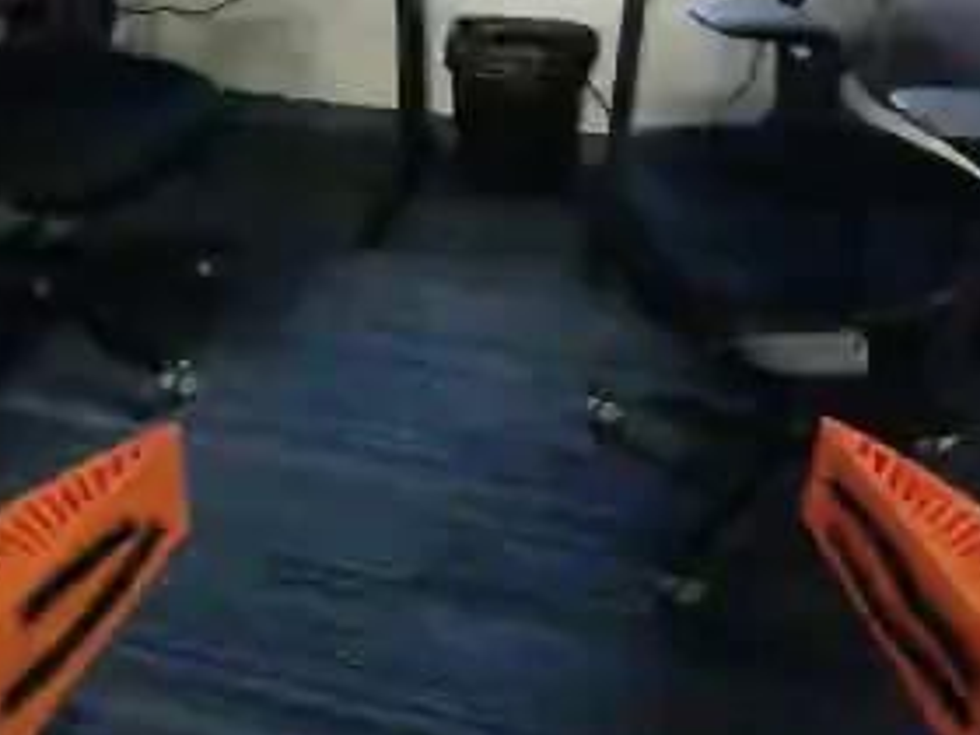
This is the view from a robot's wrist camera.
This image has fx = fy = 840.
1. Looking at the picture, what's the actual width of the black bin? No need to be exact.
0.3 metres
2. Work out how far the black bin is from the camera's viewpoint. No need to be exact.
2.0 metres
